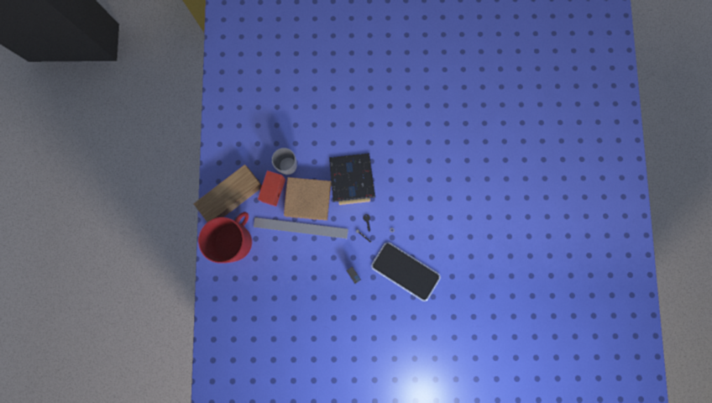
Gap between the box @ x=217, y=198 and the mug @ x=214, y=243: 1.5 centimetres
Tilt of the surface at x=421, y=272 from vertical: 90 degrees
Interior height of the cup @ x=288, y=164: 6.5 centimetres
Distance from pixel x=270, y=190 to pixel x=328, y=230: 16.5 centimetres
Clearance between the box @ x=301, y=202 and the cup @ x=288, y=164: 0.8 centimetres
